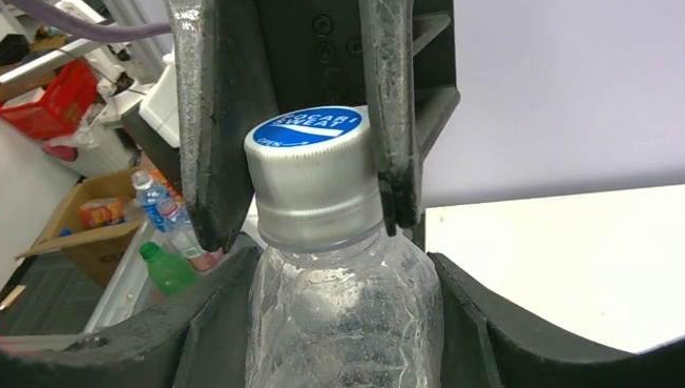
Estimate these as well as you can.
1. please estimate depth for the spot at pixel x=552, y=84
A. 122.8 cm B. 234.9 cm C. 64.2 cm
C.
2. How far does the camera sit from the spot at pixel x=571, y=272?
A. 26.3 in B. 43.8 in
A.
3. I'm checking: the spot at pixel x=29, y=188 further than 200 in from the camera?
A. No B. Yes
A.
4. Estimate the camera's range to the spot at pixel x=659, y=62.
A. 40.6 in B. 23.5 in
B.
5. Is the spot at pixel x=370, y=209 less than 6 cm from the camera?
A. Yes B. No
B.
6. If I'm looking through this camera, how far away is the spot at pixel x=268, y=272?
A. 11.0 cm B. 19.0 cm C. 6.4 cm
A.
